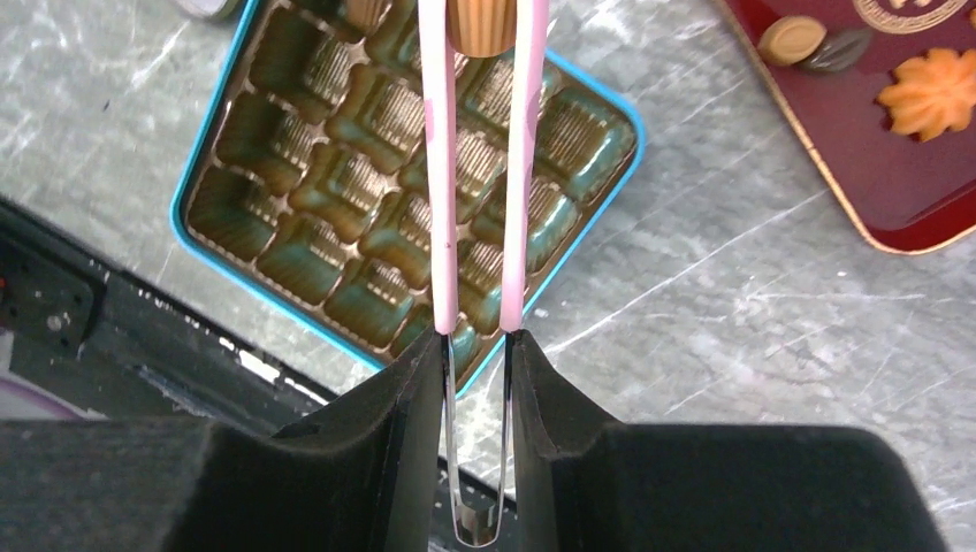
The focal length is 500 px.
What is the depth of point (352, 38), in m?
0.24
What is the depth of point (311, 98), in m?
0.27
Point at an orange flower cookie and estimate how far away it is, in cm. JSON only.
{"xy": [930, 93], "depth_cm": 23.5}
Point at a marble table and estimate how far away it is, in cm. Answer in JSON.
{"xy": [737, 299], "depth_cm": 29.3}
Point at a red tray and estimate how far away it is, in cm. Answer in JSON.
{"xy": [876, 196], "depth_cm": 26.3}
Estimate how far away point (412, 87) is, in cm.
26.1
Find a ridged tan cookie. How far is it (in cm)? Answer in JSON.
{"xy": [481, 23], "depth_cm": 10.2}
